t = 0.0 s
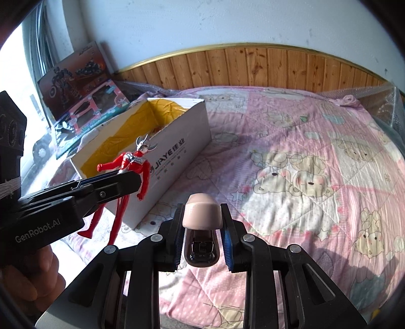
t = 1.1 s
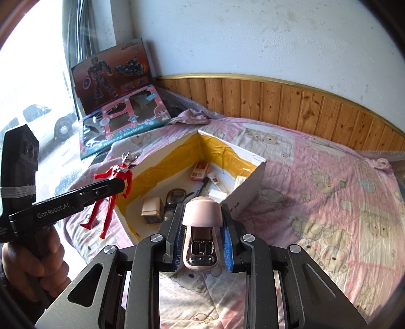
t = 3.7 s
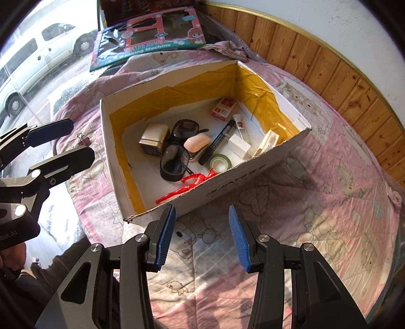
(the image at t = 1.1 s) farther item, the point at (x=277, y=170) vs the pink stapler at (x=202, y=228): point at (x=277, y=170)
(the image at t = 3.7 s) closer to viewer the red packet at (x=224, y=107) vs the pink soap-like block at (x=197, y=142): pink soap-like block
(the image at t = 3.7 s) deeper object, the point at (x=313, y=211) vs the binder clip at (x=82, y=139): binder clip at (x=82, y=139)
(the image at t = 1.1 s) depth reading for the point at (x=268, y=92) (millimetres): 566
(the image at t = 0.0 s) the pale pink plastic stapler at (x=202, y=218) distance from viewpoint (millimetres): 89
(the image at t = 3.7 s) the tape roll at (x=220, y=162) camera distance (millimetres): 304
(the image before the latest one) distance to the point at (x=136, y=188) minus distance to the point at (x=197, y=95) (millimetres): -373
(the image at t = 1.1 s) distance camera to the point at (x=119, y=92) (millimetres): 721
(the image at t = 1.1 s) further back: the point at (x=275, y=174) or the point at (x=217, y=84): point at (x=217, y=84)
